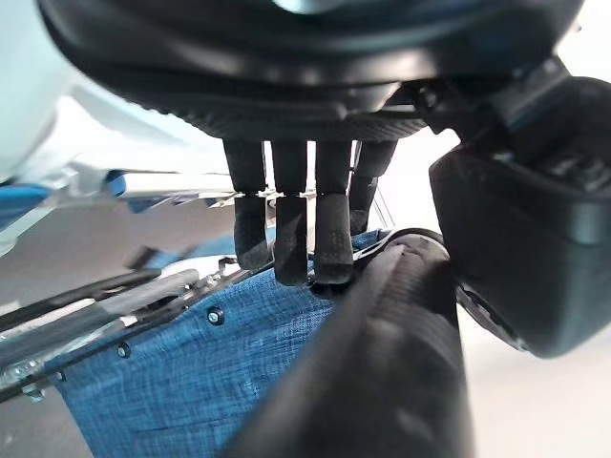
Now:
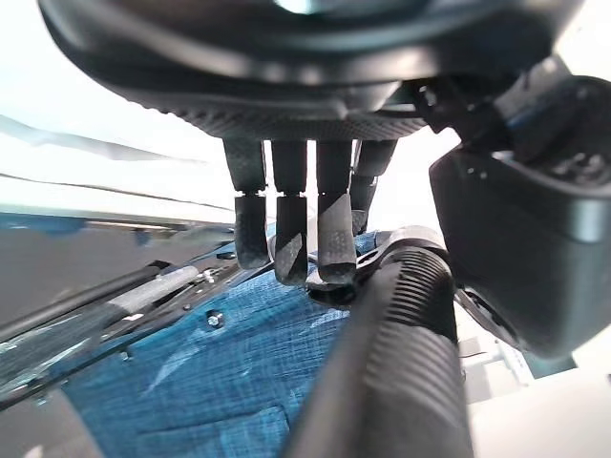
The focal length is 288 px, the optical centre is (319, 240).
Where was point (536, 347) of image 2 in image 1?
on the gripper
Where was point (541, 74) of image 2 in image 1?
on the gripper
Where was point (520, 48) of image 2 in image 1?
on the gripper
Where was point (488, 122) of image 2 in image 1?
on the gripper
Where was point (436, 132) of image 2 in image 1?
on the gripper
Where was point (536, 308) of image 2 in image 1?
on the gripper
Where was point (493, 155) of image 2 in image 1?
on the gripper
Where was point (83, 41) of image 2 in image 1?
on the gripper
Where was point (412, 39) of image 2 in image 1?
on the gripper
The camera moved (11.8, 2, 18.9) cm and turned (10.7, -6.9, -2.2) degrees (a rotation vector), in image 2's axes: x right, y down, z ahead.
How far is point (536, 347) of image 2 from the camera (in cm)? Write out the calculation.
Same point in image 1: it moves with the camera, so can't triangulate
Estimated depth ≈ 6.9 cm
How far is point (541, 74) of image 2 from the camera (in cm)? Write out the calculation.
Same point in image 1: it moves with the camera, so can't triangulate
Estimated depth ≈ 5.3 cm
